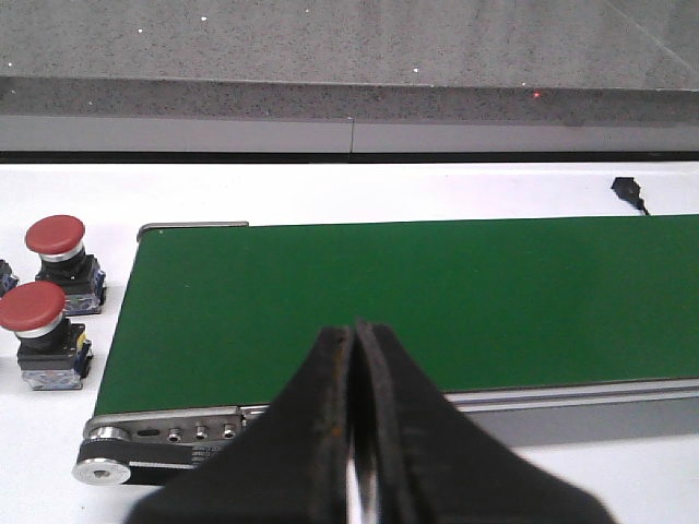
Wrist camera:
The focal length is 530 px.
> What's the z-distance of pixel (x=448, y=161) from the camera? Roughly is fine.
0.61 metres
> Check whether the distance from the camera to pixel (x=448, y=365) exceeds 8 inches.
yep
